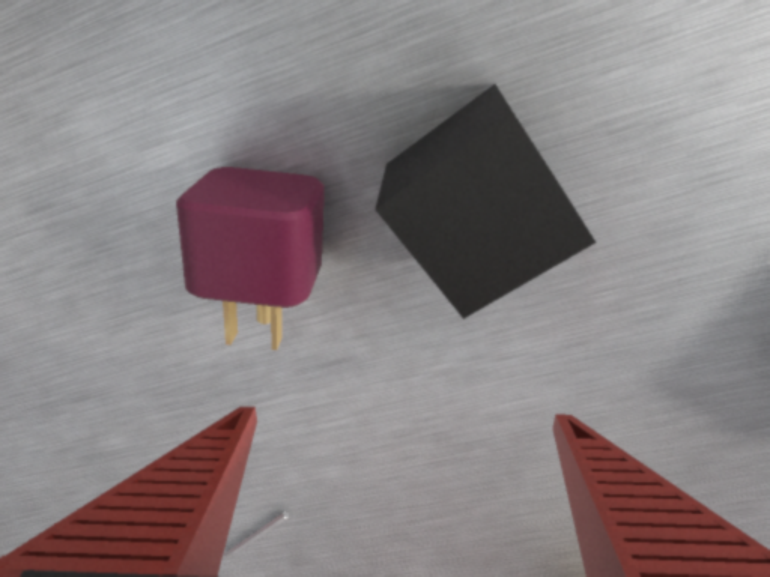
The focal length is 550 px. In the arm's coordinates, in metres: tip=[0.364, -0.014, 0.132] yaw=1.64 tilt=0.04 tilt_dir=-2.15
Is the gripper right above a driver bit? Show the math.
Driver bit: pixel (256, 535)
Spot straight below the gripper: (408, 345)
Offset right in the picture ≈ -0.060 m
Offset up in the picture ≈ -0.094 m
Picture right, in the arm's axes = (cos(yaw), sin(yaw)) = (cos(1.64), sin(1.64)) = (-0.069, 0.998)
Picture up, in the arm's axes = (-sin(yaw), cos(yaw)) = (-0.998, -0.069)
Move = offset right · picture right + offset up · picture up = -0.060 · (-0.069, 0.998) + (-0.094) · (-0.998, -0.069) = (0.098, -0.053) m
New position = tip + move = (0.364, -0.014) + (0.098, -0.053) = (0.462, -0.067) m
Length of the move = √(0.098² + (-0.053)²) = 0.111 m
Lined up (within 0.02 m)? 0.111 ≥ 0.02, so no
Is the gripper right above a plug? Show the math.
Plug: pixel (251, 242)
Spot straight below the gripper: (408, 345)
Offset right in the picture ≈ -0.036 m
Offset up in the picture ≈ 0.049 m
Picture right, in the arm's axes = (cos(yaw), sin(yaw)) = (cos(1.64), sin(1.64)) = (-0.069, 0.998)
Picture up, in the arm's axes = (-sin(yaw), cos(yaw)) = (-0.998, -0.069)
Move = offset right · picture right + offset up · picture up = -0.036 · (-0.069, 0.998) + 0.049 · (-0.998, -0.069) = (-0.046, -0.039) m
New position = tip + move = (0.364, -0.014) + (-0.046, -0.039) = (0.318, -0.053) m
Length of the move = √((-0.046)² + (-0.039)²) = 0.060 m
Lined up (within 0.02 m)? 0.060 ≥ 0.02, so no
